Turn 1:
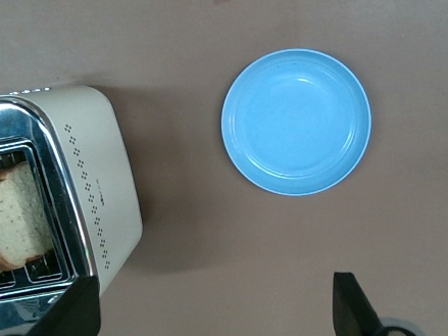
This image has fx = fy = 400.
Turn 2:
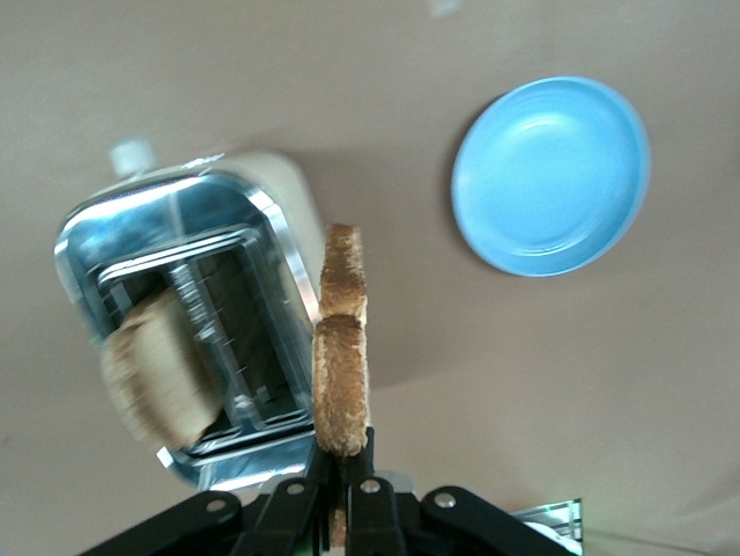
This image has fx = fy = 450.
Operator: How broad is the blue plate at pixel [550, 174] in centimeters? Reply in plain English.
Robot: Width-wise, the blue plate at pixel [550, 174] comes in at 20.5 cm.
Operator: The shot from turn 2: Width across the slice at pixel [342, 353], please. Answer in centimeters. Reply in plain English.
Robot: The slice at pixel [342, 353] is approximately 1.7 cm in width.
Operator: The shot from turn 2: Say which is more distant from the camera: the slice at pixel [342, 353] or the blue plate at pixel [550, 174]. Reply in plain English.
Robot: Depth comparison of the slice at pixel [342, 353] and the blue plate at pixel [550, 174]: the farther is the blue plate.
